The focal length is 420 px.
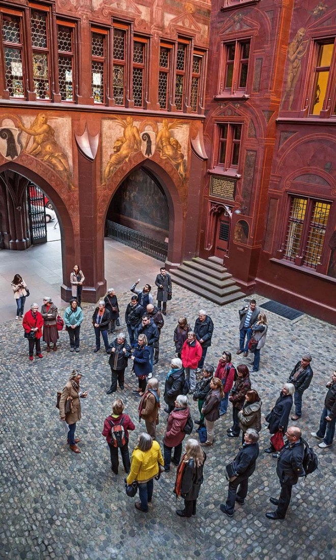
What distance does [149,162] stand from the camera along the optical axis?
15227mm

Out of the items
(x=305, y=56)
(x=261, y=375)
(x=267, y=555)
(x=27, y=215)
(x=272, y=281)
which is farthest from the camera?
(x=27, y=215)

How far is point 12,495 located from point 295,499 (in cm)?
470

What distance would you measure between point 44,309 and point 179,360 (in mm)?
4526

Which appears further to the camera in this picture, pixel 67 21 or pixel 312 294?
pixel 312 294

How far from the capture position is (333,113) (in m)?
12.6

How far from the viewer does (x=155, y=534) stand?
630cm

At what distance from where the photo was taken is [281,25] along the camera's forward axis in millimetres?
13008

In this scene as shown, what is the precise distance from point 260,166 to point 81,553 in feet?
40.4

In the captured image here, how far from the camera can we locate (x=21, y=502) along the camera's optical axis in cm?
673

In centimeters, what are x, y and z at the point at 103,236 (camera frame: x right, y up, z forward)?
(-227, 151, 1459)

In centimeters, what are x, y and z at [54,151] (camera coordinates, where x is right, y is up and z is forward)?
(-344, 389, 1261)

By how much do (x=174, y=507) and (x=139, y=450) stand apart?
64.6 inches

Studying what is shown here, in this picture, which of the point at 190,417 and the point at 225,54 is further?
the point at 225,54

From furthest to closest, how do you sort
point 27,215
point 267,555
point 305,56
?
point 27,215
point 305,56
point 267,555

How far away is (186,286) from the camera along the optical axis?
1617 centimetres

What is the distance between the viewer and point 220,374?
324 inches

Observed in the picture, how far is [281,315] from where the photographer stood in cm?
1423

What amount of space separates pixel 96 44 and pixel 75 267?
6856 millimetres

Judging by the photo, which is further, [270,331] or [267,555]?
[270,331]

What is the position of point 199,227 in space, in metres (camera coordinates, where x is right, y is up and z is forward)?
(1.31, 2.15, 17.19)

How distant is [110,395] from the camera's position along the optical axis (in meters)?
9.46

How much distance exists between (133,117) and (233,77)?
155 inches
